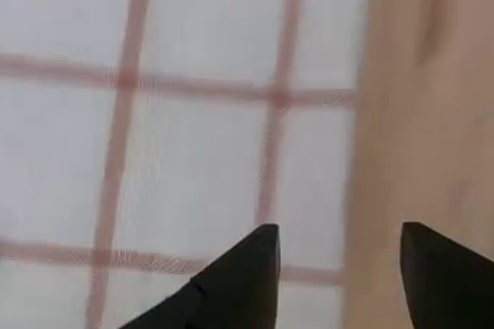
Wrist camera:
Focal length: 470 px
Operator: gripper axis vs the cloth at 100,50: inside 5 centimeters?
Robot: nope
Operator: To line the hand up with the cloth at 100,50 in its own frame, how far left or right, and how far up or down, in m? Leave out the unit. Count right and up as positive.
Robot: (-0.083, 0.038)
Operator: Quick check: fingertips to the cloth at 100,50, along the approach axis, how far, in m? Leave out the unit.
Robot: 0.073
